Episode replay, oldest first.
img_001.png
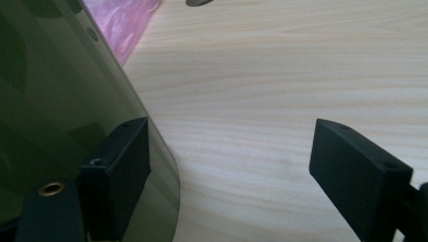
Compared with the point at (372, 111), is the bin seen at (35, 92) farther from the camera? no
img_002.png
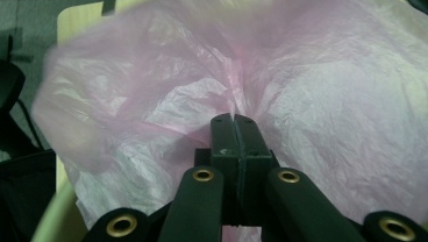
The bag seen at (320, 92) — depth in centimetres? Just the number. 14.6
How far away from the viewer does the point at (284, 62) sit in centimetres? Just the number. 16.3
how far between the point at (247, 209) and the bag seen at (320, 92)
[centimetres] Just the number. 9.4
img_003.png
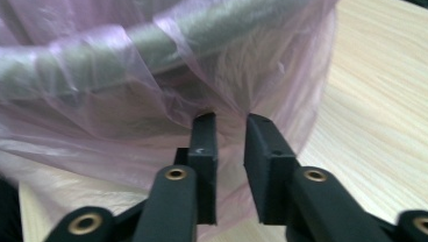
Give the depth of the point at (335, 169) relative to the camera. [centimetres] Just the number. 24.7
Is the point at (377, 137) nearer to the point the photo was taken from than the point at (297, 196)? no
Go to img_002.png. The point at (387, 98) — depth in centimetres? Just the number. 14.7
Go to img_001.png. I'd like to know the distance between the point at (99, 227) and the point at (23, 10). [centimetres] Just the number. 5.8
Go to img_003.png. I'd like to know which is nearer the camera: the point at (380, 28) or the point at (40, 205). point at (40, 205)
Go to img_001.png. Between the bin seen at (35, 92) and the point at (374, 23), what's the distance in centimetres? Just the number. 23.7
